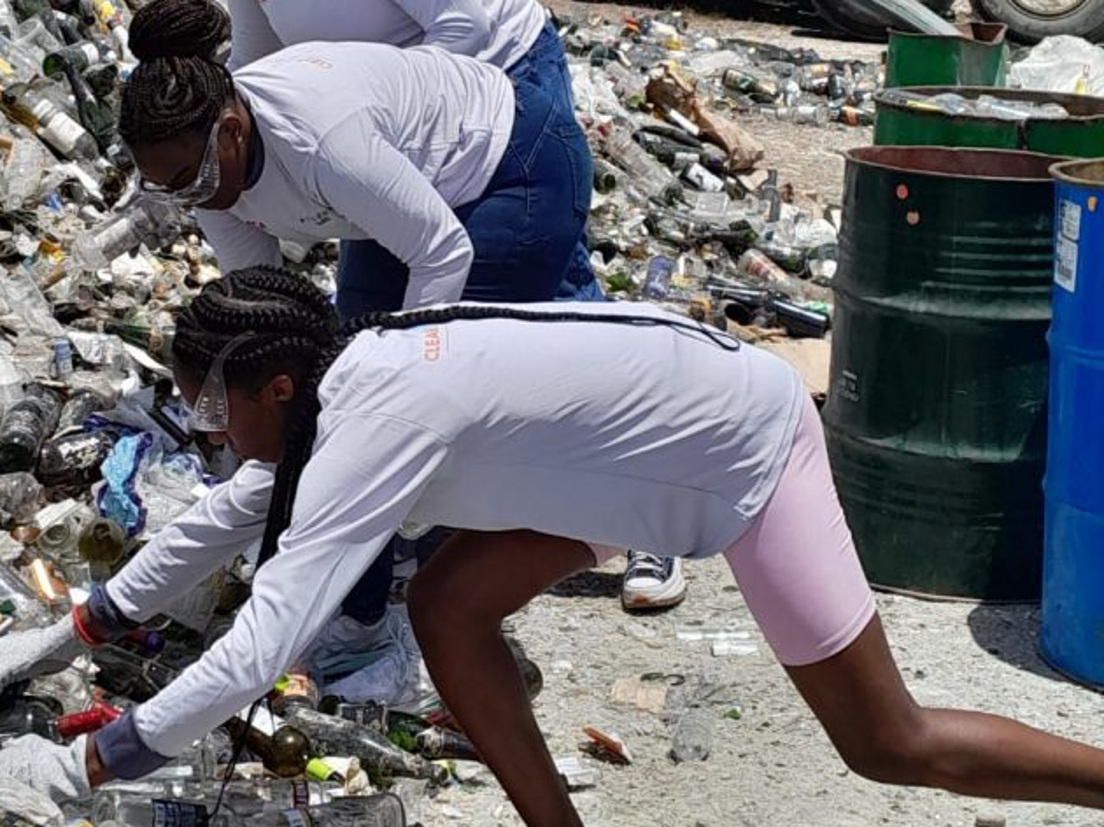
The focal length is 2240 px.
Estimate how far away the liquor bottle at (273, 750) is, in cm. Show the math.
Edges: (223, 726), (312, 755)
Real span ≈ 17.2 cm
Apparent span = √((312 - 223)² + (755 - 726)²) = 94 px
Depth = focal length × real span / apparent span = 2240 × 17.2 / 94 = 409.9 cm
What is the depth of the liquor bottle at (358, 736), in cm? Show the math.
Edges: (283, 712), (431, 777)
Real span ≈ 30.7 cm
Apparent span = √((431 - 283)² + (777 - 712)²) = 162 px
Depth = focal length × real span / apparent span = 2240 × 30.7 / 162 = 424.5 cm
